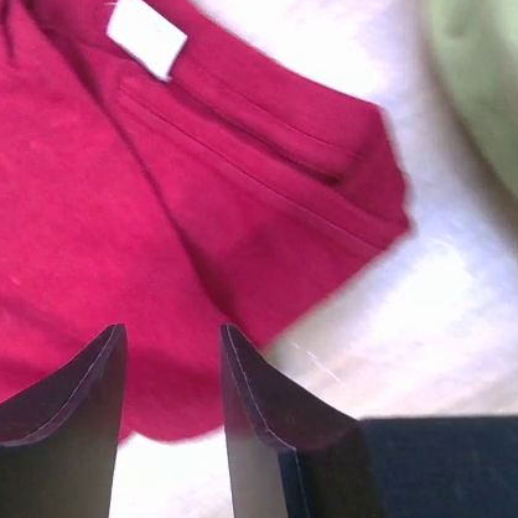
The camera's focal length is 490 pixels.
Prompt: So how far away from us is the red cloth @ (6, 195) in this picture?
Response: 199mm

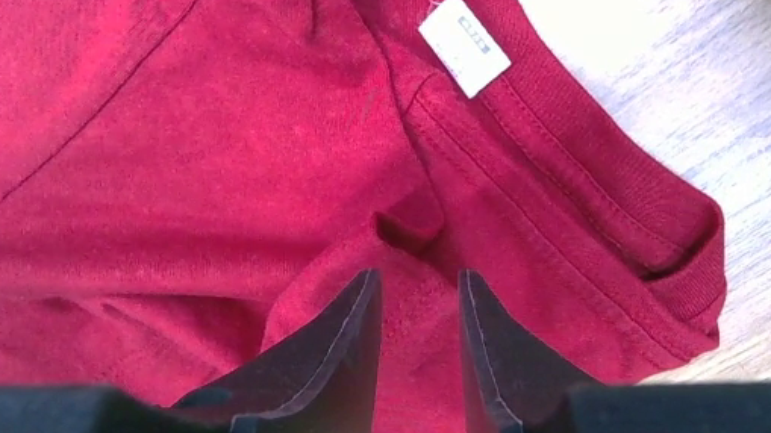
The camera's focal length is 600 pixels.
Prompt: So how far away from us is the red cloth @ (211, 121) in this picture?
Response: 182mm

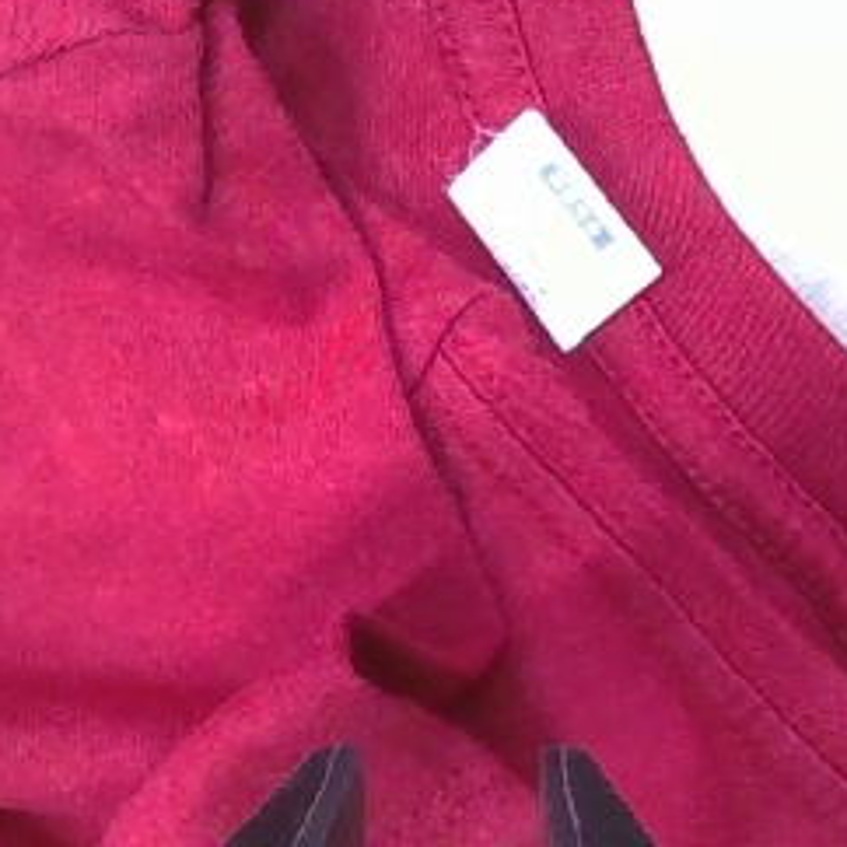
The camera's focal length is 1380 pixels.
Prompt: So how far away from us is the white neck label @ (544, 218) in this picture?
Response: 173mm

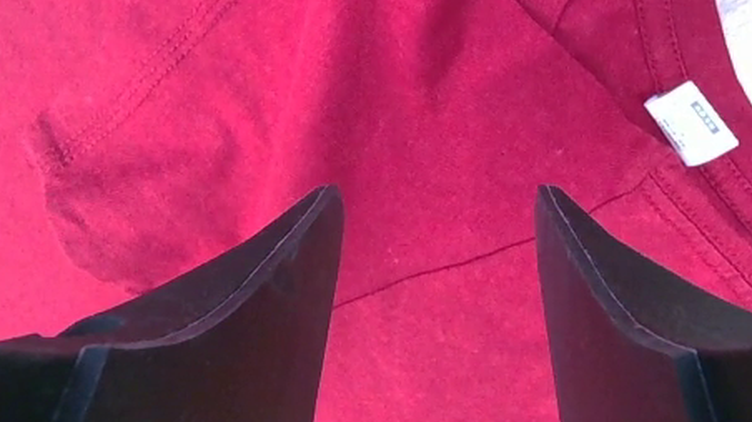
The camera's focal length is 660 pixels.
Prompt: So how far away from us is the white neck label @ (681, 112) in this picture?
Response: 205mm

